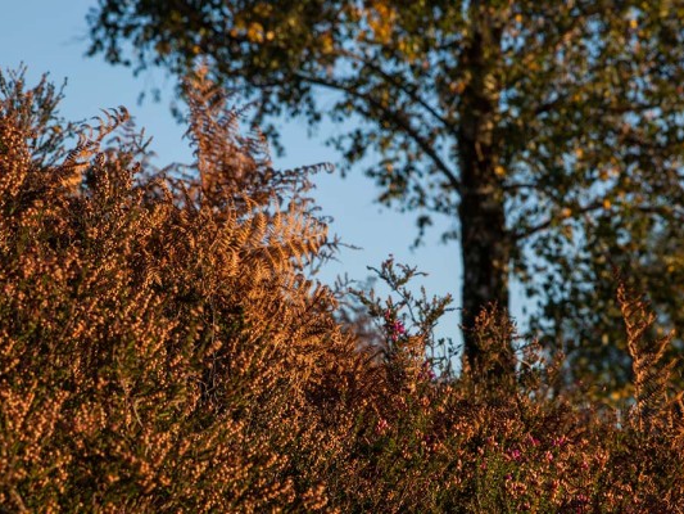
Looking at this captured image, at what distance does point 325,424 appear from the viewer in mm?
9774

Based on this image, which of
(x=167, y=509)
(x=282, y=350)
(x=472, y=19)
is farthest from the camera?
(x=472, y=19)

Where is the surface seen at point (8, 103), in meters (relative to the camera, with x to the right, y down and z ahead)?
(-1.71, -0.79, 10.45)

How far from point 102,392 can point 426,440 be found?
350cm

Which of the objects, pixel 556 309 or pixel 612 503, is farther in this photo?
pixel 556 309

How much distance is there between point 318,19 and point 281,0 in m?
1.15

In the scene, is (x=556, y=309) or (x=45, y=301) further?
(x=556, y=309)

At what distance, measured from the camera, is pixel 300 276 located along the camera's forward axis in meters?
10.7

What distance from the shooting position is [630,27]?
26516 mm

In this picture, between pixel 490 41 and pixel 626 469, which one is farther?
pixel 490 41

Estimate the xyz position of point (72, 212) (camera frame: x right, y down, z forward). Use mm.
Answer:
(-1210, -199, 9143)

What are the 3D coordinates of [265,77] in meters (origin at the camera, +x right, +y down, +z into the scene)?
(-1.01, -2.35, 26.76)

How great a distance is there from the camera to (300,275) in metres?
10.7

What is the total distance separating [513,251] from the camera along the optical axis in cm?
2550

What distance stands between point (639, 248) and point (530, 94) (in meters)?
2.58

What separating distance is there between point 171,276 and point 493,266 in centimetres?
1670

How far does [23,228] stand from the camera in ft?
26.6

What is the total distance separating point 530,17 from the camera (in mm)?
26308

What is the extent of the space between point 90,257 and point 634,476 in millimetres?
3105

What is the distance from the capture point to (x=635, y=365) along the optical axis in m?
10.5

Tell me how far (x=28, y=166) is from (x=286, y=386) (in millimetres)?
1901

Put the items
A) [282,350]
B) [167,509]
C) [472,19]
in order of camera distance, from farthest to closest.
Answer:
[472,19] > [282,350] > [167,509]

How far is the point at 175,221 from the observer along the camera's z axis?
33.9 feet
